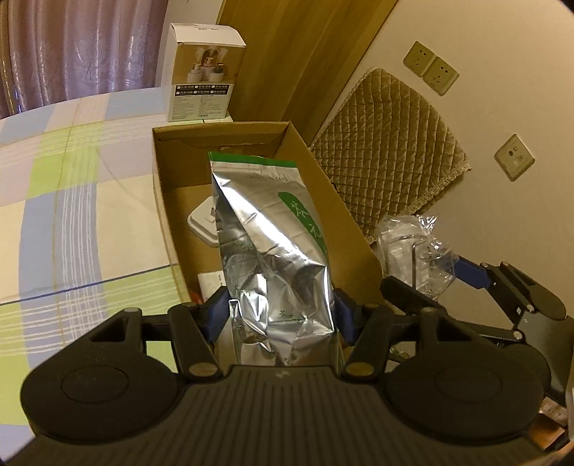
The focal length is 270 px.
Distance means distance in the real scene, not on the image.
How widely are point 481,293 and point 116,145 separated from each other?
0.970m

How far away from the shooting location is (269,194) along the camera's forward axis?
0.150m

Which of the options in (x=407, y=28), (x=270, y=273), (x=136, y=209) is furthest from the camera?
(x=407, y=28)

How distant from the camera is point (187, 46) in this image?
1.195 ft

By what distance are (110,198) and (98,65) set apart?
123.9 centimetres

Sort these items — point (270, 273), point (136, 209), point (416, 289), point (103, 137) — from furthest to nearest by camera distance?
point (103, 137)
point (136, 209)
point (416, 289)
point (270, 273)

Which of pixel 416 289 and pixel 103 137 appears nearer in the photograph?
pixel 416 289

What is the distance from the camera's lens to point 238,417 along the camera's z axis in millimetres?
44

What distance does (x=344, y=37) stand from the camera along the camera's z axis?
644mm

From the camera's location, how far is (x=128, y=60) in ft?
3.444

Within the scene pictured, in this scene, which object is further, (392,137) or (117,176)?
(392,137)

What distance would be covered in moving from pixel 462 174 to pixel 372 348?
719 mm

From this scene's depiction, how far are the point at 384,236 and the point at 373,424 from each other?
15.7 centimetres

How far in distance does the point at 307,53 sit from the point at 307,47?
19 mm

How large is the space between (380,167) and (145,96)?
25.99 inches

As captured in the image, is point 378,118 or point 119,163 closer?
point 119,163

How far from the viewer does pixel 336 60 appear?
72.1cm

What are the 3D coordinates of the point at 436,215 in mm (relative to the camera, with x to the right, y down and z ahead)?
(452, -35, 689)

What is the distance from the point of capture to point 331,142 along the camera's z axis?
2.833 ft

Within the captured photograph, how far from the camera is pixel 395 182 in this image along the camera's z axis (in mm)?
702

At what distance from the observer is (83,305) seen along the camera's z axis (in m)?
0.272

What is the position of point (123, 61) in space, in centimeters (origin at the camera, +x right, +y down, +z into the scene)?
(-85.4, -89.7, 104.0)

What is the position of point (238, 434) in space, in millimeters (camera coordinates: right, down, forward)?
(-8, 40, 40)
